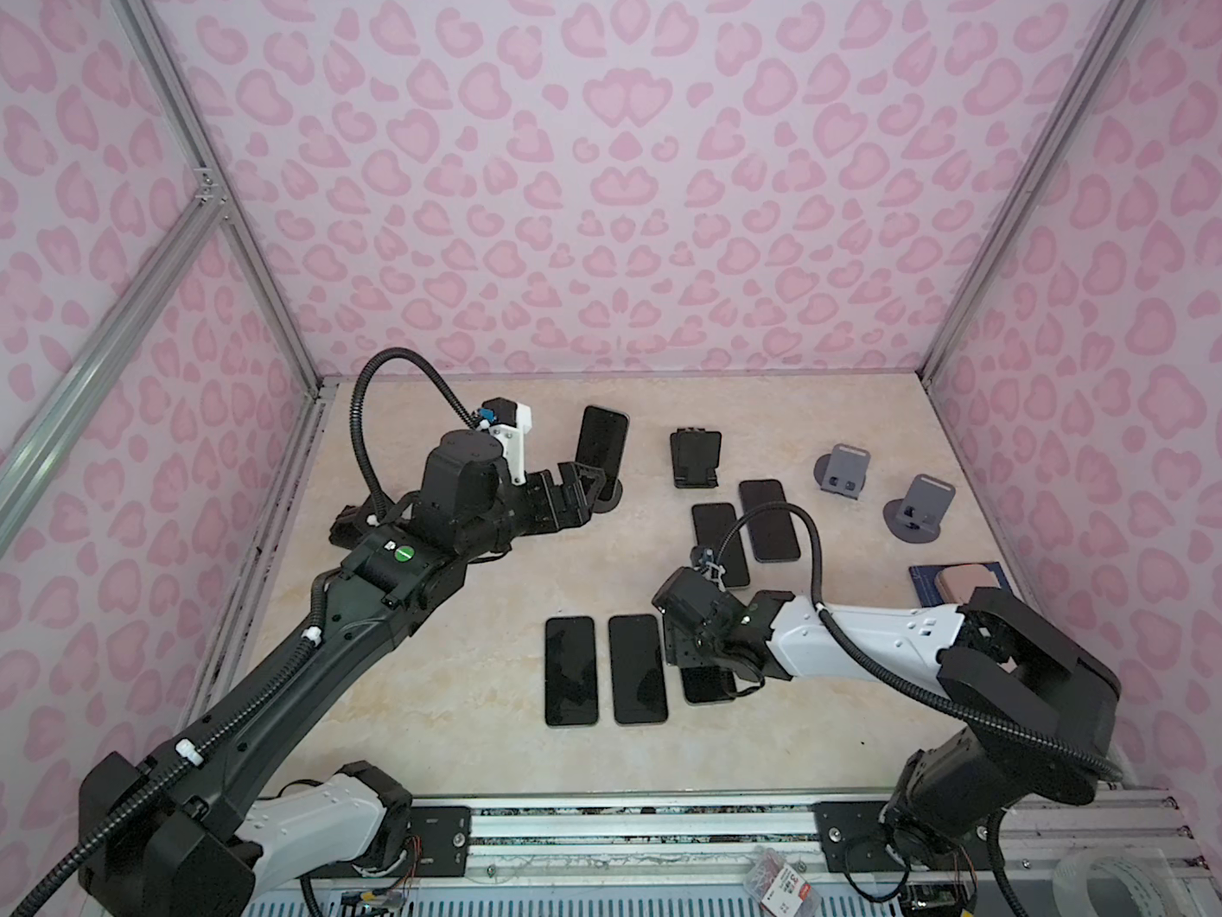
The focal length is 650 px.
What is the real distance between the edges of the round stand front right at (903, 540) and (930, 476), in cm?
11.0
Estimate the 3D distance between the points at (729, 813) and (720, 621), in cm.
26.6
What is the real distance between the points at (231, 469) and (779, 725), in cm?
88.4
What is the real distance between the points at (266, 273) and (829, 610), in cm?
97.6
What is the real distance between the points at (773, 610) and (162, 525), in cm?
77.7
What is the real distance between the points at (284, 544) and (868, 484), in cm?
94.4
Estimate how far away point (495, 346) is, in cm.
120.9
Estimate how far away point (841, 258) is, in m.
1.080
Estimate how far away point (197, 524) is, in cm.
92.7
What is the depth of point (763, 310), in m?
1.162
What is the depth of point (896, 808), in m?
0.652
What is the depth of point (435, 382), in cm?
63.5
